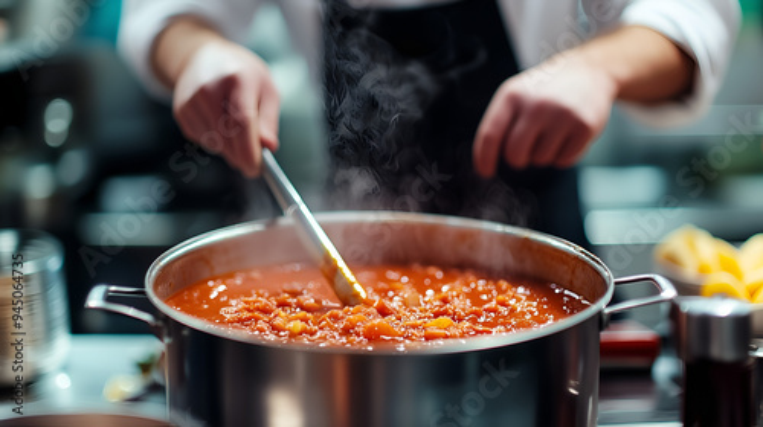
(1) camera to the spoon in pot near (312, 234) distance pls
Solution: 86.3 cm from the camera.
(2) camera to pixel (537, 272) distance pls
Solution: 90.4 cm from the camera.
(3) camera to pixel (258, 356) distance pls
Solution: 66.8 cm from the camera.
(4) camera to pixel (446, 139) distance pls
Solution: 117.7 cm from the camera.
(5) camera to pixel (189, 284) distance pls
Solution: 90.1 cm from the camera.
